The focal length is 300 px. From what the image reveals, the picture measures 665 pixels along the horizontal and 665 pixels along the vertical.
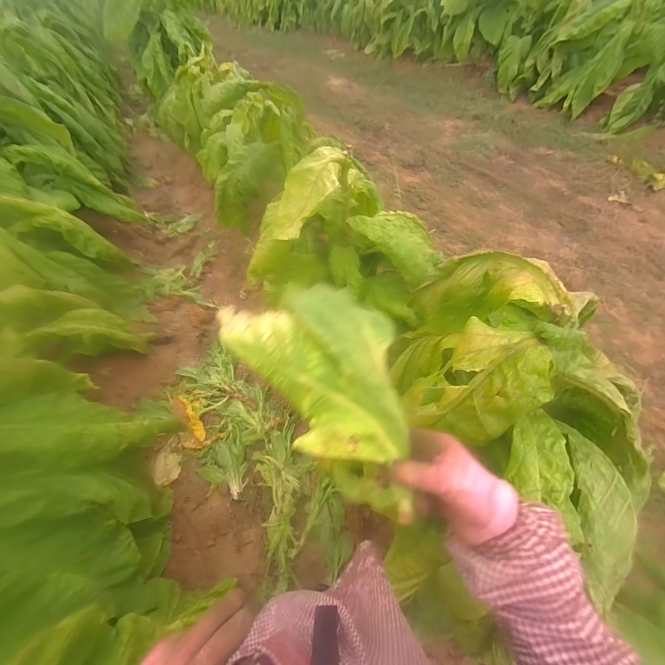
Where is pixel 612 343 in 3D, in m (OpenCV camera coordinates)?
(1.445, 0.055, 1.529)

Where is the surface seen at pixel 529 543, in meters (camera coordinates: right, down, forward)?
(0.165, 0.177, 0.247)

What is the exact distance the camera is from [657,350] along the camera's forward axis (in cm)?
147.6

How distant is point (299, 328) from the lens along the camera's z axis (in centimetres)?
39.7

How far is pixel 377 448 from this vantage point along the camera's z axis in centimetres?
31.1

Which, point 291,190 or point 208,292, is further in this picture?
point 208,292

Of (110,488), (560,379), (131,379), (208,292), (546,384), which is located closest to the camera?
(546,384)

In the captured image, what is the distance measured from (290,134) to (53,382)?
116.1 cm

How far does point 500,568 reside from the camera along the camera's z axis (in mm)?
246

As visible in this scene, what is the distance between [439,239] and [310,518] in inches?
77.21

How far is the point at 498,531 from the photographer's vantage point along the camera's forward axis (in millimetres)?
254

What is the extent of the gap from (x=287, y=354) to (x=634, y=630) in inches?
34.30

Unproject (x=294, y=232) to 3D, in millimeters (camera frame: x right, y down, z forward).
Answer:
(-109, -286, 847)

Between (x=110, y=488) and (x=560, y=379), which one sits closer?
(x=560, y=379)

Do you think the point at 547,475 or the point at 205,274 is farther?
the point at 205,274

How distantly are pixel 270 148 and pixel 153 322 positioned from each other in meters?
1.136

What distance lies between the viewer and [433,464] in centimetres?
28.5

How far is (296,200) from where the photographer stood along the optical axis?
851mm

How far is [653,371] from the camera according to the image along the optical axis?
145.0 centimetres

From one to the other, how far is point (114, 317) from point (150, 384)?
341mm

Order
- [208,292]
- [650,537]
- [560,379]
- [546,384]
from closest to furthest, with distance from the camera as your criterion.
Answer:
1. [546,384]
2. [560,379]
3. [650,537]
4. [208,292]

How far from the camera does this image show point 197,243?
7.709 feet

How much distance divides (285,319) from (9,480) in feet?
2.435
